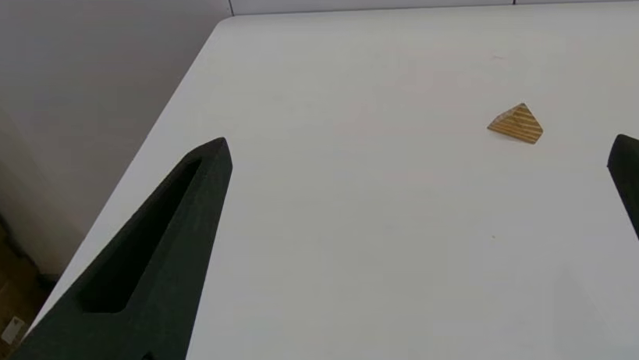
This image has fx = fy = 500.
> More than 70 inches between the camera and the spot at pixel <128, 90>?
No.
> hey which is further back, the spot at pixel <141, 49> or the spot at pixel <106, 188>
The spot at pixel <106, 188>.
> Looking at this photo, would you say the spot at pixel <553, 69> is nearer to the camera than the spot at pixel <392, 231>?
No.
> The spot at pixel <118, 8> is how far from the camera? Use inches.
30.3 inches.
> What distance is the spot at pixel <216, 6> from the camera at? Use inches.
29.3 inches.
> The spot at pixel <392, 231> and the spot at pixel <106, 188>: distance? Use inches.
31.6 inches.
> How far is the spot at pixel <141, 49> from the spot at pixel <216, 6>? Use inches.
5.8 inches.
